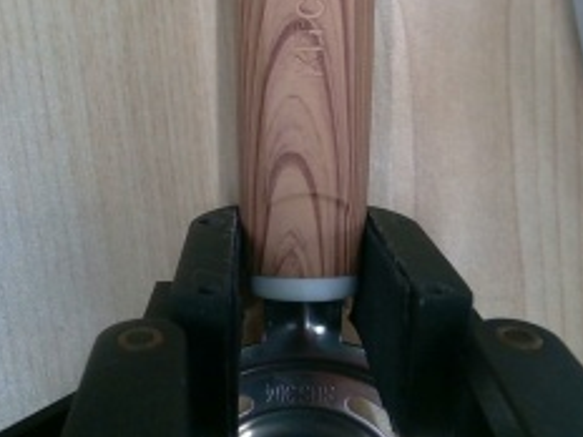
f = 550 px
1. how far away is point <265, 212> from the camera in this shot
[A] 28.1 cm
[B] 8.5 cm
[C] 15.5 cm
[B] 8.5 cm
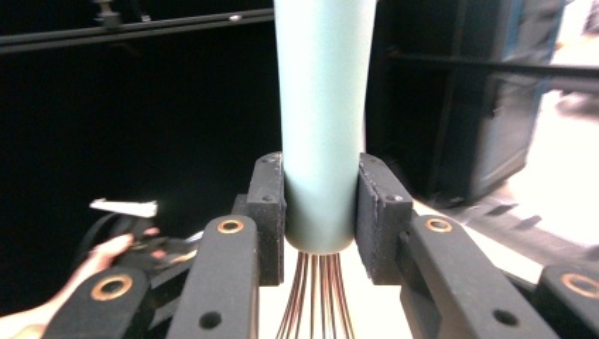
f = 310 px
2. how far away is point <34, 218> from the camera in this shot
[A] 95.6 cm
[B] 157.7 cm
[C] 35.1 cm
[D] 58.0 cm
[A] 95.6 cm
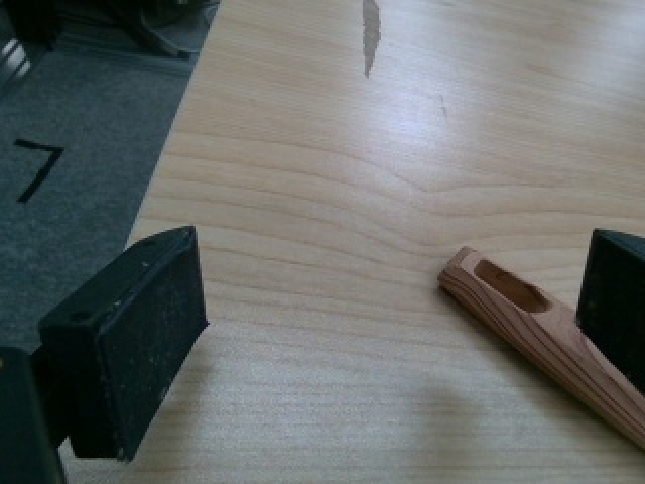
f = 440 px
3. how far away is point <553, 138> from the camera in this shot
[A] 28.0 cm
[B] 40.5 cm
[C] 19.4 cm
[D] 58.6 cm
[C] 19.4 cm
